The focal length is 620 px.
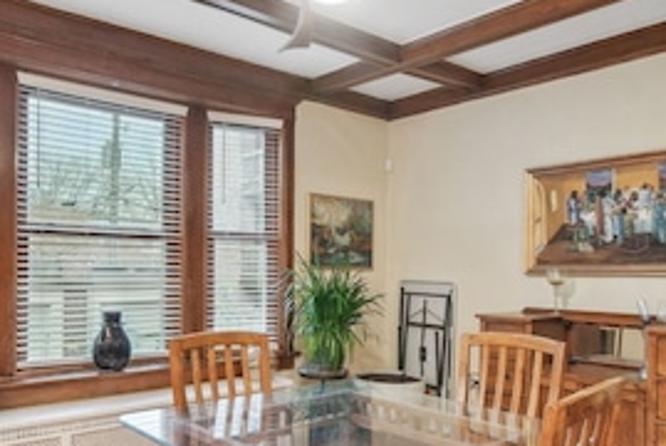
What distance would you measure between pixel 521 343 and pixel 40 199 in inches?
108

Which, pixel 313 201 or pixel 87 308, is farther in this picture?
pixel 313 201

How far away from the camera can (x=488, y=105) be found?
4529 millimetres

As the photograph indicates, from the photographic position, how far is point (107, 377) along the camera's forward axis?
3.57 metres

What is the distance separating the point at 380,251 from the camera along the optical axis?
5.10 meters

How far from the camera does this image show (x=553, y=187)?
4.09 metres

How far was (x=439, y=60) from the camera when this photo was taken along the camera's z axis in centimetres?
403

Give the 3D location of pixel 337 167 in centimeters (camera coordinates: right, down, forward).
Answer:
(2, -42, 489)

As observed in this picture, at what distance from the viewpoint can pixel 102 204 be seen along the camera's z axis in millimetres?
3788

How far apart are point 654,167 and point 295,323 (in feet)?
8.31

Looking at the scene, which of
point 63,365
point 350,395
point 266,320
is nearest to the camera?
point 350,395

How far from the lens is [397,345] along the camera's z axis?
5001 millimetres

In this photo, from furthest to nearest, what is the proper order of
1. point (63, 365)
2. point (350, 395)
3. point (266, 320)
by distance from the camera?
point (266, 320) > point (63, 365) > point (350, 395)

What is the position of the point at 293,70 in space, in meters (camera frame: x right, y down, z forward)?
(-0.30, -1.07, 4.48)

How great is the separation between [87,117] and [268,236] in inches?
58.5

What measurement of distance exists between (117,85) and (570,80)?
287cm

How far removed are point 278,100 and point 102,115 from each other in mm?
1265

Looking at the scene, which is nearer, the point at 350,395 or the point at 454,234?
the point at 350,395

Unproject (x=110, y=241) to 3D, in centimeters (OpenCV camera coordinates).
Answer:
(-140, 13, 380)

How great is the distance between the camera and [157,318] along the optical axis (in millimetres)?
3974

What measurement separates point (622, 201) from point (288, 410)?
8.10 feet

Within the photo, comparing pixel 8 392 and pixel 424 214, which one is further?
pixel 424 214

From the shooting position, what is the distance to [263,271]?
453 centimetres
